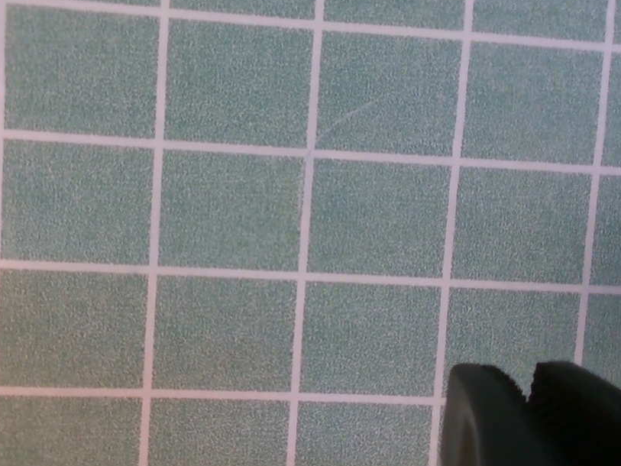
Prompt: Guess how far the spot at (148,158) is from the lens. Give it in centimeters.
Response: Approximately 20.9 centimeters.

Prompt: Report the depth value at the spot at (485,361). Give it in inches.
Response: Looks like 9.2 inches.

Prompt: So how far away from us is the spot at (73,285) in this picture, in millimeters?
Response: It's roughly 208 millimeters from the lens.

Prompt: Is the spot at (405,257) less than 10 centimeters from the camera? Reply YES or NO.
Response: NO

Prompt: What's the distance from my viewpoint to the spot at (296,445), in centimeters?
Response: The spot at (296,445) sits about 22.4 centimeters away.

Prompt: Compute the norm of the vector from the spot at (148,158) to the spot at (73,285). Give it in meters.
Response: About 0.046 meters.

